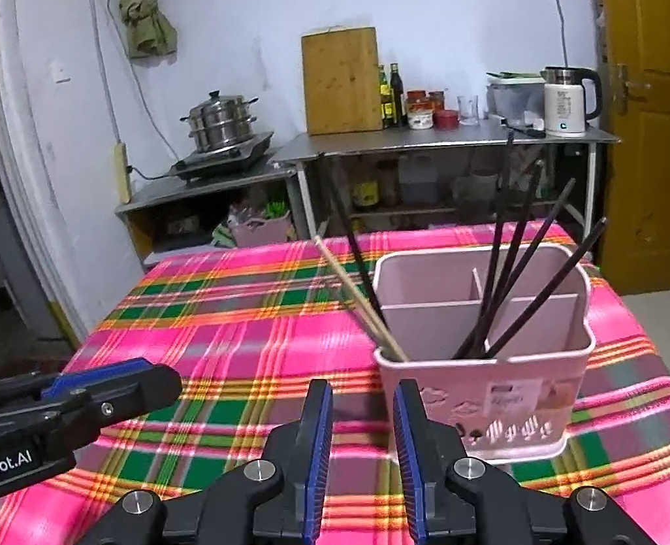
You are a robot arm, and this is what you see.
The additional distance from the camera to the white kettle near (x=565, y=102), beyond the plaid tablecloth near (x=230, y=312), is 51 centimeters.
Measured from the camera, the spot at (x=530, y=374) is 23 centimeters away.
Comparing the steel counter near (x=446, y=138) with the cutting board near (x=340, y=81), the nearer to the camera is the steel counter.
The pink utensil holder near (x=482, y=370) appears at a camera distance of 23 centimeters.
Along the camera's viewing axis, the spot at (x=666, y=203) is 122 centimeters out.
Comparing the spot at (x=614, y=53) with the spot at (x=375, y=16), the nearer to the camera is the spot at (x=614, y=53).
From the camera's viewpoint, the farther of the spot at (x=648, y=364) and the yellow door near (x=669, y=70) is the yellow door near (x=669, y=70).
